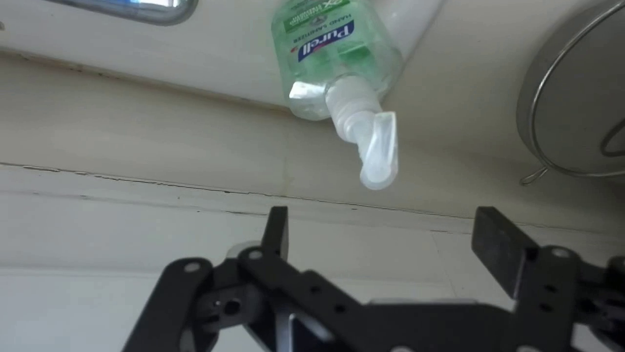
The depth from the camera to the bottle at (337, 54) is twenty-two centimetres.
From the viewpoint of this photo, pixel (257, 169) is thirty-one centimetres away.
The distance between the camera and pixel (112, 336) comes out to twenty-one centimetres.
